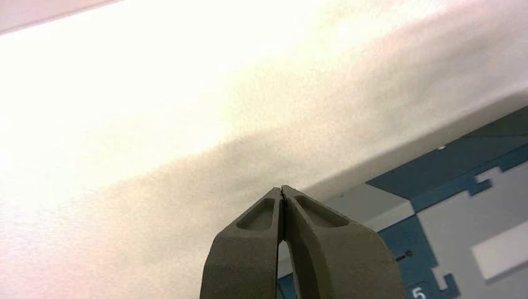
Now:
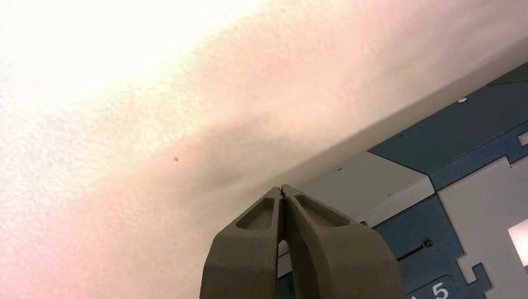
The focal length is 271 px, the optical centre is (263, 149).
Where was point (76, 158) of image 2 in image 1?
[161, 215]
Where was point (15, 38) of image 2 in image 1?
[137, 122]
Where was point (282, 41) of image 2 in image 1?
[334, 144]
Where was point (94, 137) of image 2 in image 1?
[179, 200]
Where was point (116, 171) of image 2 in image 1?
[191, 229]
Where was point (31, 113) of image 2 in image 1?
[135, 177]
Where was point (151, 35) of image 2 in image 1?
[237, 129]
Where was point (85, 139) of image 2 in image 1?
[172, 201]
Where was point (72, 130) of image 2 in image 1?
[163, 193]
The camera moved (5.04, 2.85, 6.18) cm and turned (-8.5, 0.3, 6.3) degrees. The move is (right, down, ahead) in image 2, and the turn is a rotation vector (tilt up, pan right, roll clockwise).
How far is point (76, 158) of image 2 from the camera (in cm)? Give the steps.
Same point in image 1: (161, 215)
Lens distortion: small
Without the rotation = (161, 215) rotated by (8.5, -0.3, -6.3) degrees = (168, 184)
Shift in x = 168 − 76 = 92 px
Pixels from centre = 168 − 263 = -95 px
Depth = (focal length × move right − pixels from centre × move ahead) / shift = (271 × 5.04 − (-95) × 6.18) / 92 = (1365.84 − (-587.1)) / 92 = 1952.94 / 92 = 21.2 cm
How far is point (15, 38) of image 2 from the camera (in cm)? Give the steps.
Same point in image 1: (137, 122)
Lens distortion: small
Without the rotation = (137, 122) rotated by (8.5, -0.3, -6.3) degrees = (128, 95)
Shift in x = 128 − 15 = 113 px
Pixels from centre = 128 − 263 = -135 px
Depth = (focal length × move right − pixels from centre × move ahead) / shift = (271 × 5.04 − (-135) × 6.18) / 113 = (1365.84 − (-834.3)) / 113 = 2200.14 / 113 = 19.5 cm
